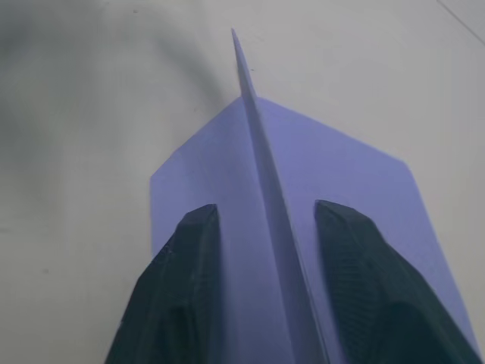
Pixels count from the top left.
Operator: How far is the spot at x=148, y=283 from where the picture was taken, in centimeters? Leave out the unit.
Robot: 6.4
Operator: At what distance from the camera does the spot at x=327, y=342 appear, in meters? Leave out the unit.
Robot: 0.076
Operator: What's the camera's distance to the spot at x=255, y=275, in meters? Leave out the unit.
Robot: 0.094
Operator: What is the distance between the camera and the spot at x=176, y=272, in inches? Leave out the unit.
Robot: 2.5
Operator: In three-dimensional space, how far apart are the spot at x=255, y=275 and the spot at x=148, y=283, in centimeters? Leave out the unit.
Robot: 3.9
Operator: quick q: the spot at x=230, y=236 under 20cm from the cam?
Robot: Yes
